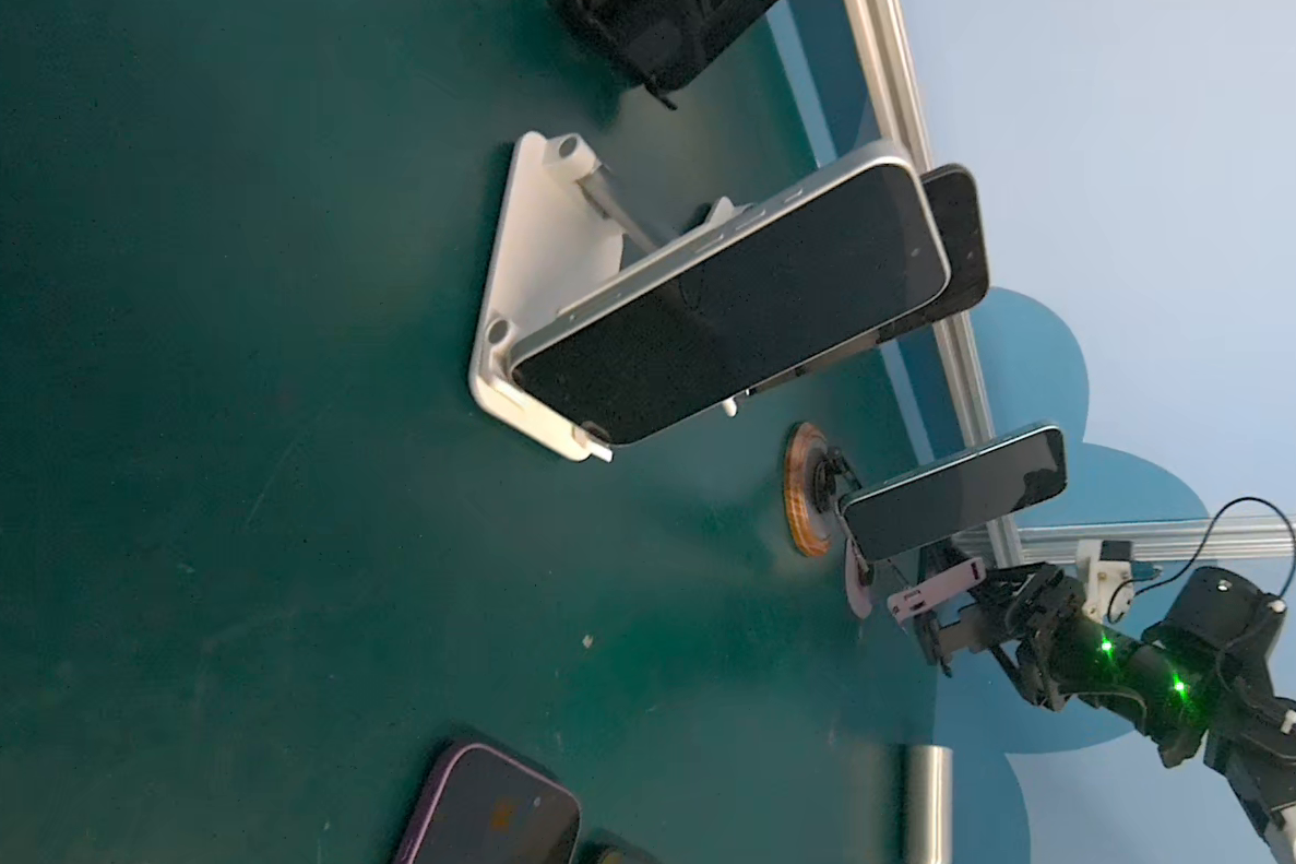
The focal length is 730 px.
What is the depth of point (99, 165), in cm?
16.3
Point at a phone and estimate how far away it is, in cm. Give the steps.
Pixel: (752, 295)
Edge pixels: (542, 401), (928, 208)
Size in the image = √((928 - 542)² + (401 - 208)²) = 432 px
Real size ≈ 14.5 cm
Depth = focal length · real size / size in the image = 730 · 14.5 / 432 = 24.5 cm
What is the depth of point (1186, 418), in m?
0.799
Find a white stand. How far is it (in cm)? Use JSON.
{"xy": [556, 240], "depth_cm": 28.4}
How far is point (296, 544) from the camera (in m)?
0.197
